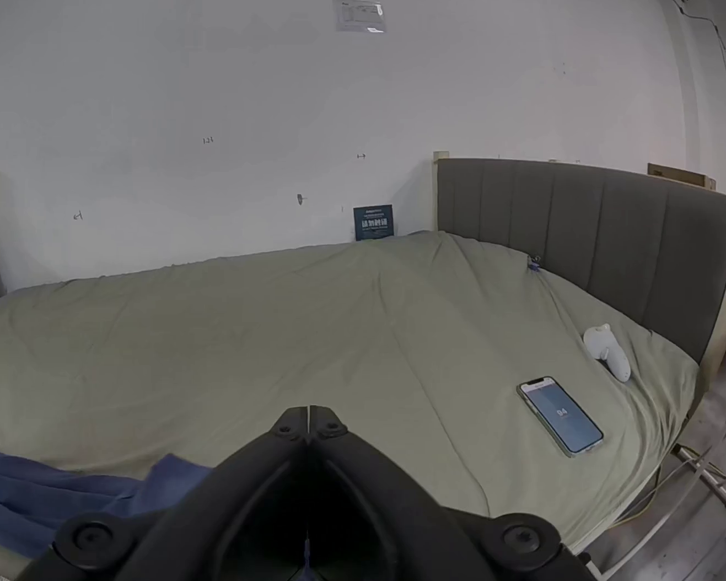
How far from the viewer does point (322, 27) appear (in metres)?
0.967

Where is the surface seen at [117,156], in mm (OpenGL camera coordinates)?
(-954, 536, -897)

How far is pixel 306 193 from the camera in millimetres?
1205

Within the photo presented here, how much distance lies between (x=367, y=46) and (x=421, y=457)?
4.597ft

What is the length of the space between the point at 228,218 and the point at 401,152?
0.777 meters

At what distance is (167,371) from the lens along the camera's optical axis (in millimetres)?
452

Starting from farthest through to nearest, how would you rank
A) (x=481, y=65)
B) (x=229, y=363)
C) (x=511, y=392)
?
(x=481, y=65) > (x=229, y=363) > (x=511, y=392)

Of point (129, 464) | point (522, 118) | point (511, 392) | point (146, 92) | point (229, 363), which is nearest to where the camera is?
point (129, 464)

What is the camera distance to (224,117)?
0.994 meters

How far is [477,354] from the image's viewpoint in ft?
1.672

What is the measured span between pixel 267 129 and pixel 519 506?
50.62 inches

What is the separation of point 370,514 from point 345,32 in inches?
57.23

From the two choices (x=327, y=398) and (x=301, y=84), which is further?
(x=301, y=84)

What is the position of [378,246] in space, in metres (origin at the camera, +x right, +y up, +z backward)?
(0.059, 0.157, -1.110)

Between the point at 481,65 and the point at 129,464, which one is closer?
the point at 129,464

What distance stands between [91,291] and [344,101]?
1.197 m

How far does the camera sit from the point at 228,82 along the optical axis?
948mm

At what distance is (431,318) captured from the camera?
61.8 cm

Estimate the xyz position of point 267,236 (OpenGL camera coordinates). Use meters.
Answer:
(-0.384, 0.221, -1.216)

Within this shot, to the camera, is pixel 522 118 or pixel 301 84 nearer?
pixel 301 84

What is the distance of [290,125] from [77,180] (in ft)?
3.087

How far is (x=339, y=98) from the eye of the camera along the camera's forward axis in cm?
110.3

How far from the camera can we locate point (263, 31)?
90.6 centimetres
